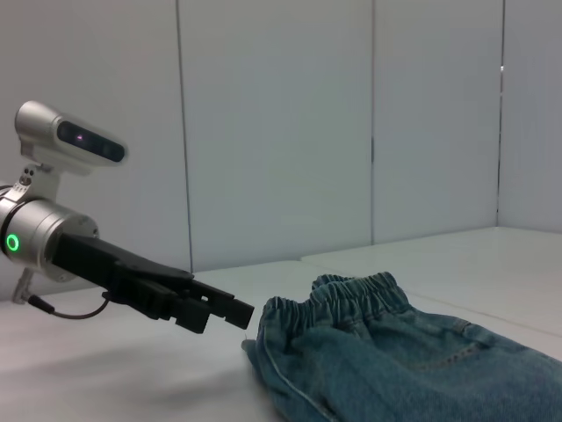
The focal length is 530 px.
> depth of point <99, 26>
74.8 cm
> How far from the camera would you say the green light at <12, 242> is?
45.6 cm
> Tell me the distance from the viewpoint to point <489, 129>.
118.7 cm
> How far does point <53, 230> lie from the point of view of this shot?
45.2 cm
